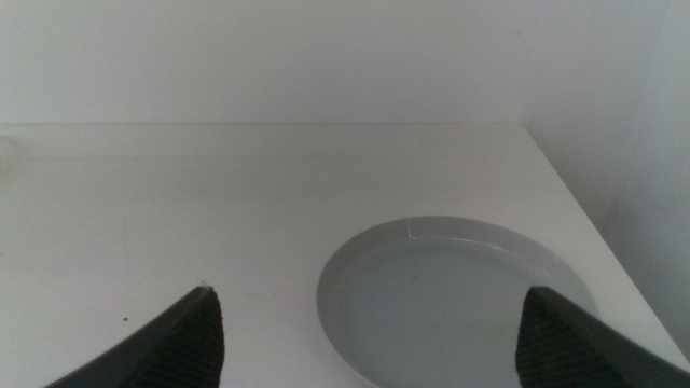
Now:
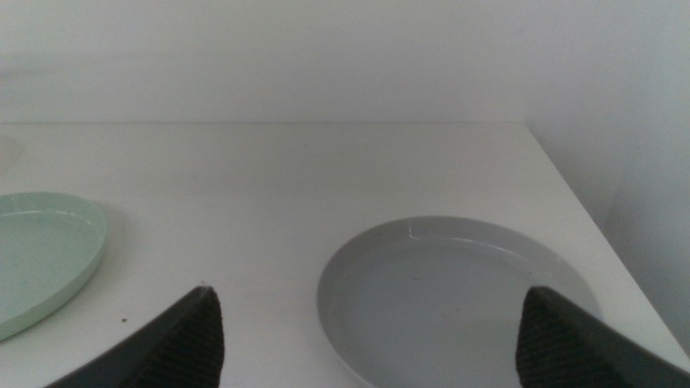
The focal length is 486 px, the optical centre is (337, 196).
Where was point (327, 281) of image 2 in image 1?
[327, 281]
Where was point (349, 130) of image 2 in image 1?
[349, 132]
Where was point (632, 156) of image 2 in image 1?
[630, 157]
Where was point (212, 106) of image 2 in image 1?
[213, 107]
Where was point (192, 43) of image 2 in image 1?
[192, 45]
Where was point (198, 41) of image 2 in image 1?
[199, 43]
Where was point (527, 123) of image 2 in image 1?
[526, 124]
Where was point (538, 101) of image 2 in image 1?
[536, 103]
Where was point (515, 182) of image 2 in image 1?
[514, 183]
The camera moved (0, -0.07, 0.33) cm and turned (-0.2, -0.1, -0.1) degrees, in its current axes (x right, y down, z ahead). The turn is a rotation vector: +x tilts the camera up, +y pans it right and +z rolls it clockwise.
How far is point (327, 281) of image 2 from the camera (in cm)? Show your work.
Match in image 1: (327, 281)
Lens distortion: small
With the camera's turn undone = (327, 281) rotated by (0.2, 0.1, 0.1) degrees = (328, 279)
Disparity in y = 279 - 281 = -2 px, too small to triangulate
Depth ≈ 35.1 cm
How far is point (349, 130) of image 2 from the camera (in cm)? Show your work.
Match in image 1: (349, 132)
Lens distortion: small
With the camera's turn undone = (349, 132) rotated by (0.2, 0.1, 0.1) degrees = (350, 130)
Disparity in x = 350 - 349 = 1 px, too small to triangulate
Depth ≈ 61.3 cm
